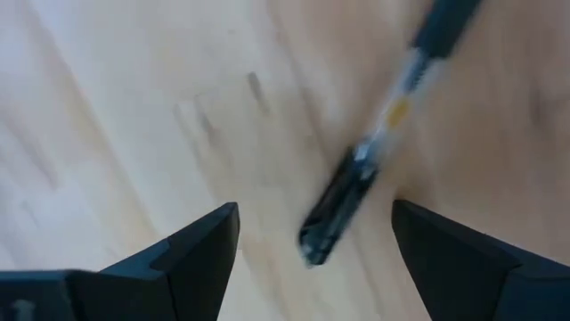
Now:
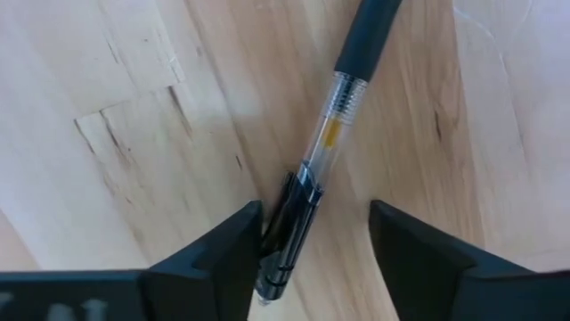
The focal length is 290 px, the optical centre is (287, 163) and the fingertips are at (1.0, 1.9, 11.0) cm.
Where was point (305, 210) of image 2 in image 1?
[356, 187]
